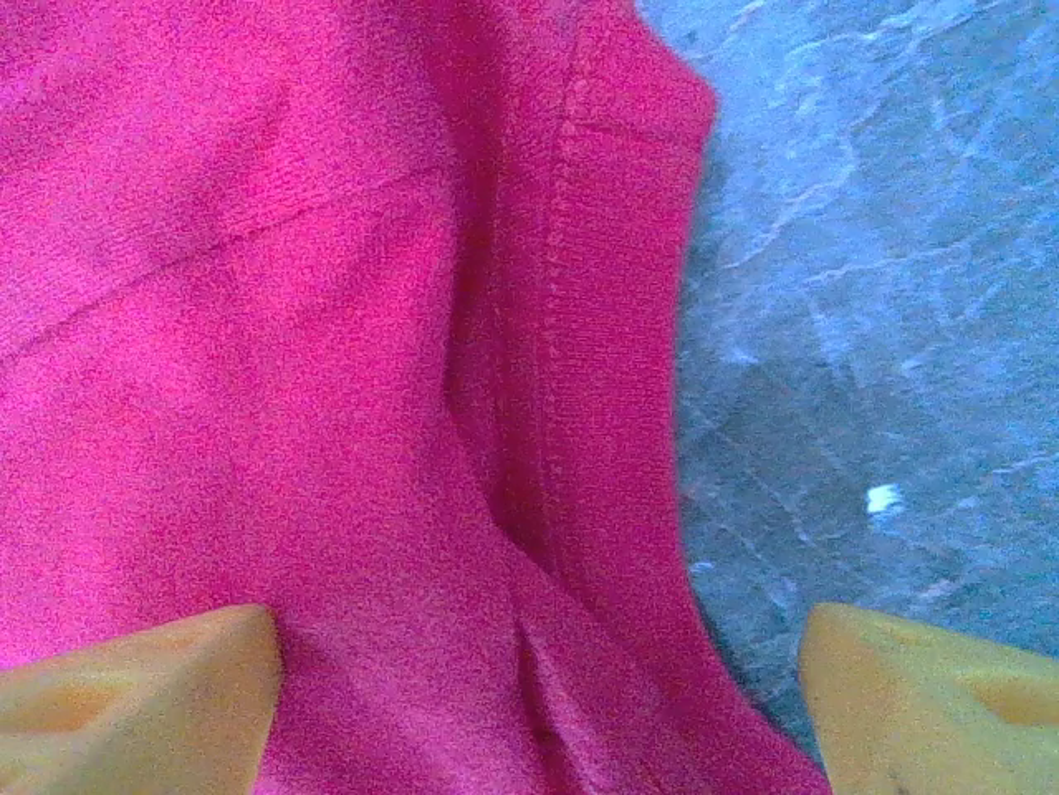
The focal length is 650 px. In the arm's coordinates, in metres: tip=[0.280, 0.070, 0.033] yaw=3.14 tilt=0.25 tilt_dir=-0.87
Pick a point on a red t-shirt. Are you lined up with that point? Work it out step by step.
Red t-shirt: at (340, 257)
Where the gripper would land: (543, 619)
Gap right in the picture: about -0.028 m
Gap up in the picture: about 0.053 m
Picture right, in the arm's axes = (cos(yaw), sin(yaw)) = (cos(3.14), sin(3.14)) = (-1.000, 0.002)
Picture up, in the arm's axes = (-sin(yaw), cos(yaw)) = (-0.002, -1.000)
Move = gap right * picture right + gap up * picture up = -0.028 * (-1.000, 0.002) + 0.053 * (-0.002, -1.000) = (0.028, -0.053) m
Target = tip + move = (0.280, 0.070) + (0.028, -0.053) = (0.308, 0.017) m
Length of the move = sqrt(0.028^2 + (-0.053)^2) = 0.060 m
Lined up (within 0.02 m)? 0.060 >= 0.02, so no
